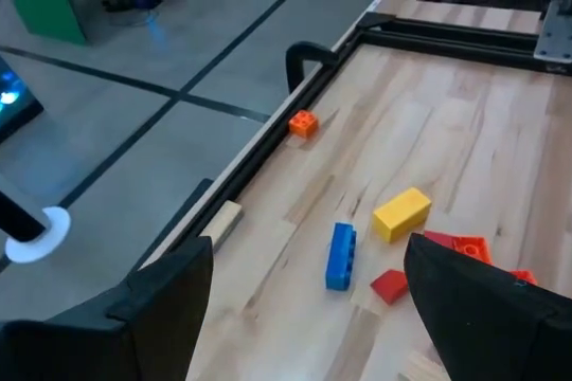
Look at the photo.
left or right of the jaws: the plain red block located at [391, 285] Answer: right
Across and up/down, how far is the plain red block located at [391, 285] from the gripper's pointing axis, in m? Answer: 0.107 m right / 0.150 m down
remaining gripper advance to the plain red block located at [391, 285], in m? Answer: 0.199 m
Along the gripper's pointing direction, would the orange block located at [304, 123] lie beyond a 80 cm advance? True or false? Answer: false
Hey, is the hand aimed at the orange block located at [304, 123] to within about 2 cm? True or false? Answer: false
